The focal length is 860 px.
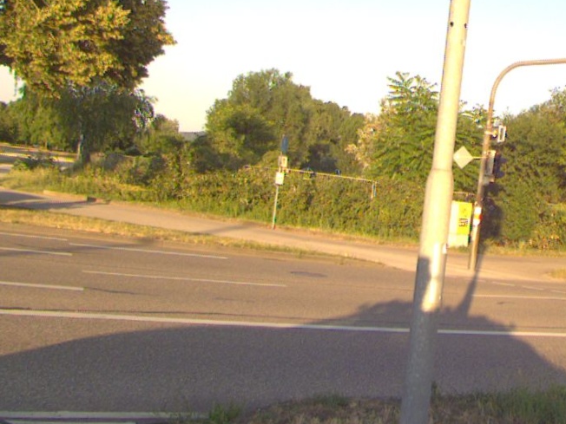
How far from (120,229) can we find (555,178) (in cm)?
1969

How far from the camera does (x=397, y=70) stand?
3245cm

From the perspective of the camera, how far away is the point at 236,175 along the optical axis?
3232 cm

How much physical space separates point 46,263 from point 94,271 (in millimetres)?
953

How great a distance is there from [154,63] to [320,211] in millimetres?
7833

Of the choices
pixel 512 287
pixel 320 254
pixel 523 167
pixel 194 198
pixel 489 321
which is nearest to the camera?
pixel 489 321

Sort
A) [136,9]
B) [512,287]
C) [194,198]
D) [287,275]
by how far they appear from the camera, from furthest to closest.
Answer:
1. [194,198]
2. [136,9]
3. [512,287]
4. [287,275]

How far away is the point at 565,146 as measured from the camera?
3670 centimetres

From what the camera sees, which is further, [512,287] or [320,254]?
[320,254]

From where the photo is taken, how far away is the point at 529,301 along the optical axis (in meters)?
15.7

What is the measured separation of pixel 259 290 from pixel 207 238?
8.51m

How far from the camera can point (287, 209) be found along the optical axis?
31.6 meters

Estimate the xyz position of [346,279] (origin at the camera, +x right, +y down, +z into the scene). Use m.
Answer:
(1.25, 1.25, 16.61)

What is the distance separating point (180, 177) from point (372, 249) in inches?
510

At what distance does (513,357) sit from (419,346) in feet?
3.36

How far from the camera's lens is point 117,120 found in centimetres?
5141

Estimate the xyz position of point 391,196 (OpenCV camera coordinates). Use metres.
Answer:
(3.93, -0.55, 30.58)

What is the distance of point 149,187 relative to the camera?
37244 mm

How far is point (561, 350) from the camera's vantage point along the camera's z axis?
32.0ft

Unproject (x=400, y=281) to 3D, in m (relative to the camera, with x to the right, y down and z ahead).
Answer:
(2.40, 1.37, 17.31)

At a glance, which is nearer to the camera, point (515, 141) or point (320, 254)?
point (320, 254)

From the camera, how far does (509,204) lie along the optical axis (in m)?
31.8

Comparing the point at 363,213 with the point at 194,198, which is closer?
the point at 363,213
